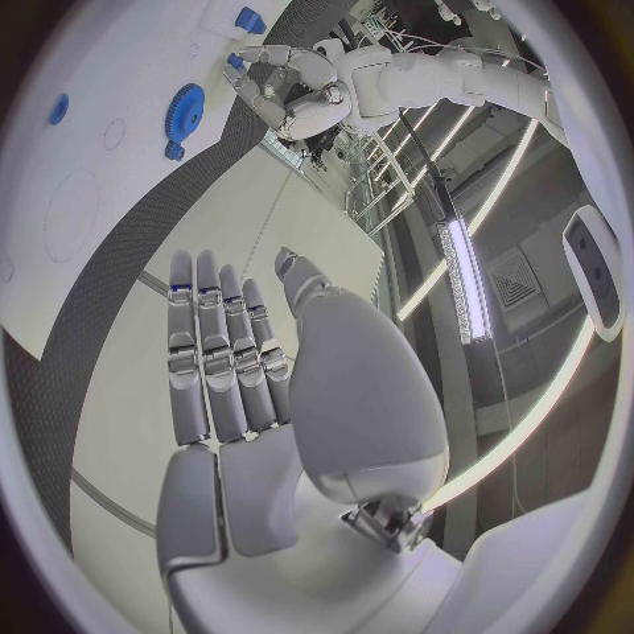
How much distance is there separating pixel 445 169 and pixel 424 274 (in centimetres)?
155.5

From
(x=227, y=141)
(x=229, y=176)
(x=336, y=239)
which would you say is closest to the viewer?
(x=227, y=141)

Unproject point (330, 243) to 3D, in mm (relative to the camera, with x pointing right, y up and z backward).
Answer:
(125, 367, -1084)

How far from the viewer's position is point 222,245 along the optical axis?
2.823 ft

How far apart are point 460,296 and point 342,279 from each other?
747mm

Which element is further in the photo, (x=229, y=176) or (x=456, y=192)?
(x=456, y=192)

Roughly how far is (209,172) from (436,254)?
234.3 centimetres

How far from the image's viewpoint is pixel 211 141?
0.760ft

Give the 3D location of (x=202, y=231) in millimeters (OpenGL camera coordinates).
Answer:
(-575, 360, -805)

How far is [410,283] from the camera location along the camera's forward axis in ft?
6.67

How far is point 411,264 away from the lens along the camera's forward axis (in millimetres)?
2058

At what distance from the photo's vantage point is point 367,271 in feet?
3.98

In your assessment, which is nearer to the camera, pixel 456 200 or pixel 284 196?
pixel 284 196

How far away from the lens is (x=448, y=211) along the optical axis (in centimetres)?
48.8

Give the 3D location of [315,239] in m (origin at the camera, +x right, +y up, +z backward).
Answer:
(0.025, 0.372, -1.042)

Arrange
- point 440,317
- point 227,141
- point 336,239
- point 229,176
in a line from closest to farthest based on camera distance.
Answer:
point 227,141, point 229,176, point 336,239, point 440,317

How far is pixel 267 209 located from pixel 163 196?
80.5 centimetres

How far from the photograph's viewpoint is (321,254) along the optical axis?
106.8 cm

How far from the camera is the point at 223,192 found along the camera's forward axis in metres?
0.82

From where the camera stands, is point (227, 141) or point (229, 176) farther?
point (229, 176)

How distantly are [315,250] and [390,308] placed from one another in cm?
135.7

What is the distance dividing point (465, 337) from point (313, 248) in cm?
85.8

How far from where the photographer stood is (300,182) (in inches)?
38.03
